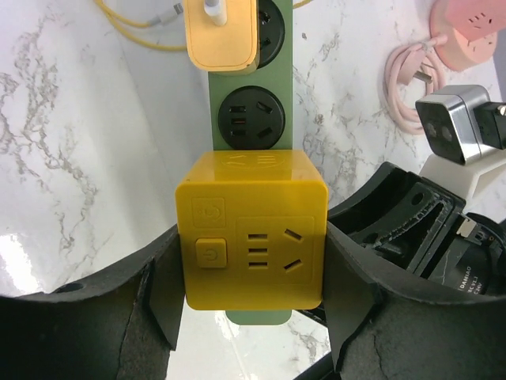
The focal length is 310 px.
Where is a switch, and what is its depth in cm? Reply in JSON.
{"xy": [211, 249], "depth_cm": 11.9}
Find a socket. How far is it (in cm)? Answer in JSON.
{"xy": [250, 114], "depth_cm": 16.7}
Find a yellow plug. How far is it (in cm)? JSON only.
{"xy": [251, 206], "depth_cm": 11.7}
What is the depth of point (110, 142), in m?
0.23
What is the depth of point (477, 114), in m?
0.17
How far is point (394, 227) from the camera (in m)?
0.17
